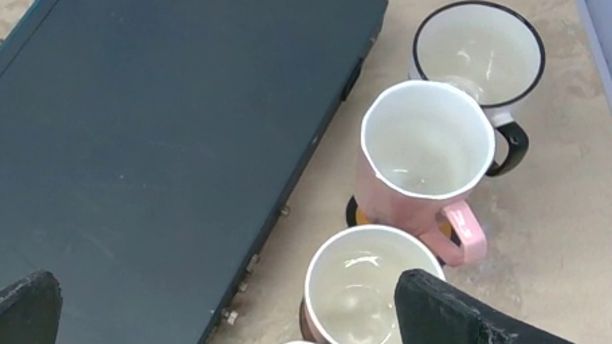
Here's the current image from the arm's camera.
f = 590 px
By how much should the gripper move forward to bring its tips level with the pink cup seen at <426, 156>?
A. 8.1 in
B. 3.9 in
A

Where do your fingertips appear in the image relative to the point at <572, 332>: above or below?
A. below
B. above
B

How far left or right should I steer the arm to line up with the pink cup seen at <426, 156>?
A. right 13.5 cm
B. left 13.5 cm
A

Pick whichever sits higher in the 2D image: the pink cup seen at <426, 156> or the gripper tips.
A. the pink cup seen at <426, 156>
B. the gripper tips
A

